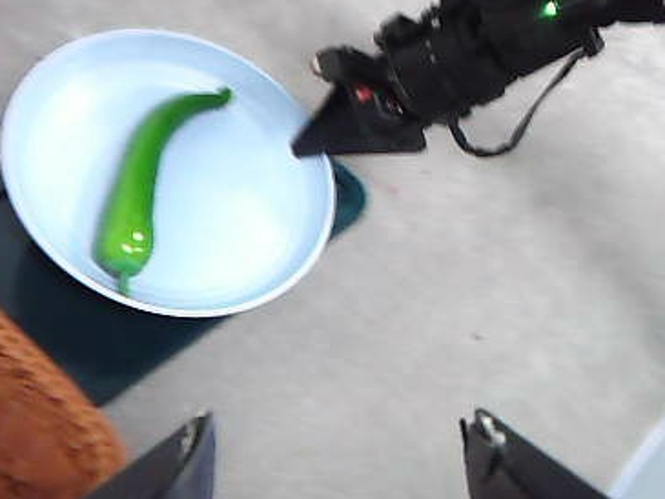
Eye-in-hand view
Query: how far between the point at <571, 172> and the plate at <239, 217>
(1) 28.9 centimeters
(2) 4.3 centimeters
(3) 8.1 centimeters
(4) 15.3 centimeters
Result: 1
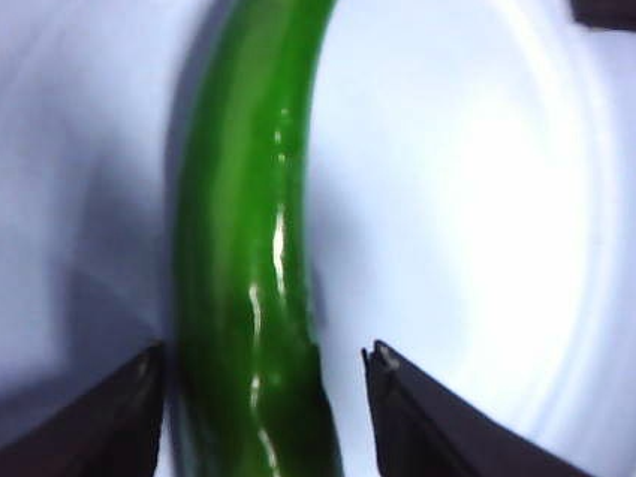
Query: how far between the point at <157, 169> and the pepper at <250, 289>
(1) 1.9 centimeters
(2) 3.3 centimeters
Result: 2
